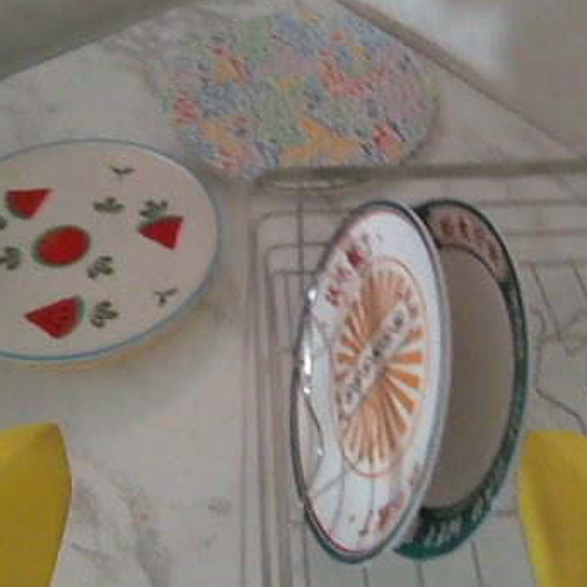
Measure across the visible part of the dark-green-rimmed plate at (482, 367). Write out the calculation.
True size ≈ 15.3 cm
Edge pixels: (458, 547), (475, 208)
Size in pixels = sqrt((475 - 458)^2 + (547 - 208)^2) = 339 px
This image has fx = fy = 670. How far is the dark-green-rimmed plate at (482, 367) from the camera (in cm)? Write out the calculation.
Distance = focal length * true size / size in pixels = 670 * 15.3 / 339 = 30.2 cm
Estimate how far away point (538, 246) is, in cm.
53.1
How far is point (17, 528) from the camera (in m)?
0.08
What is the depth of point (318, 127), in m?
0.60
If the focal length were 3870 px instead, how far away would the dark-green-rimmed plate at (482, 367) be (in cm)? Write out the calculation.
Distance = focal length * true size / size in pixels = 3870 * 15.3 / 339 = 174.7 cm
